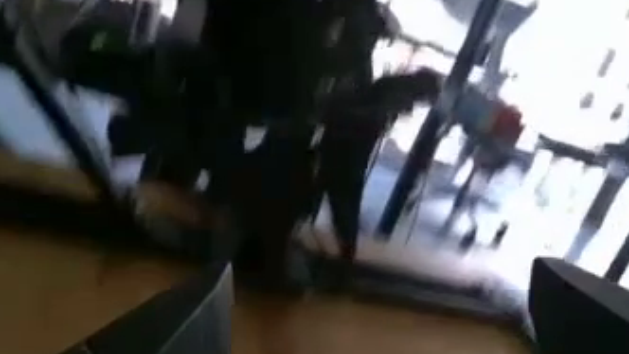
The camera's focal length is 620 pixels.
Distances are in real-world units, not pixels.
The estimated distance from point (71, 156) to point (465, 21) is 2.85 m.
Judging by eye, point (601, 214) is 3.53 m from the camera.
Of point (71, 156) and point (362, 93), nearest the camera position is point (362, 93).
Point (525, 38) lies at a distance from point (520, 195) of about 0.86 m.
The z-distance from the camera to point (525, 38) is 3.26 m.
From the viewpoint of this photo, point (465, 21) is 3.15 m away.
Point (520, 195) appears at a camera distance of 3.36 m.
